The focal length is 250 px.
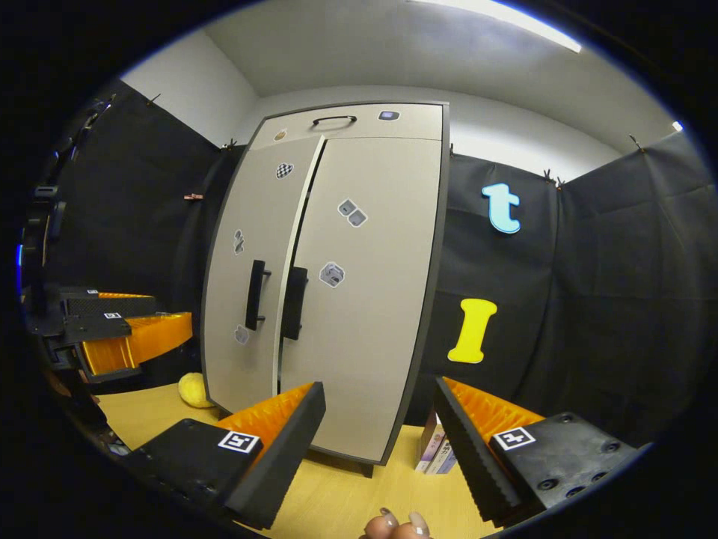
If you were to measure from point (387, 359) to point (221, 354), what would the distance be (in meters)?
0.405

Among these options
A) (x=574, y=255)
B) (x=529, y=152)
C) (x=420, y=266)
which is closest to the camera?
(x=420, y=266)

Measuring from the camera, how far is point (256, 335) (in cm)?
45.0

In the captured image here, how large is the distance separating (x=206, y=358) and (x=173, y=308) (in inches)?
29.15

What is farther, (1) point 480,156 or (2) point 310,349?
(1) point 480,156

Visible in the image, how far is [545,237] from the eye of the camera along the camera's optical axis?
2.710 feet

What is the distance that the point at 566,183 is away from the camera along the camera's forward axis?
79.9 centimetres

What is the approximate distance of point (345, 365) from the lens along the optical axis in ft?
1.319

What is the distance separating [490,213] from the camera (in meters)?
0.878

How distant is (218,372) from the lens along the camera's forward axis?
478 mm

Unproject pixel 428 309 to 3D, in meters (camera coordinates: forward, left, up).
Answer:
(0.382, -0.116, -0.076)

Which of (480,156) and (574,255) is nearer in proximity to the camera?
(574,255)

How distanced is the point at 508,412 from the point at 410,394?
1.134 feet

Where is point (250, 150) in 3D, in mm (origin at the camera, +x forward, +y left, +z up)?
(541, 311, 378)

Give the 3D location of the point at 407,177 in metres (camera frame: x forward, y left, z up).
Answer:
(0.413, -0.089, 0.199)

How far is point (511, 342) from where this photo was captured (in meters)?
0.818

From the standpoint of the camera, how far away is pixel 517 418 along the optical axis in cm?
7.0

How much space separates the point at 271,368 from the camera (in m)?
0.436

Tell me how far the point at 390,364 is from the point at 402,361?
0.073ft

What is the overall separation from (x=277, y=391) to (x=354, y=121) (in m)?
0.719

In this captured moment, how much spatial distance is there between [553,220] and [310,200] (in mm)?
1084

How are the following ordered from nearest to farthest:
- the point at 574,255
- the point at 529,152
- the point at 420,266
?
1. the point at 420,266
2. the point at 574,255
3. the point at 529,152

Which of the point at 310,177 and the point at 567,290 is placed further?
the point at 567,290
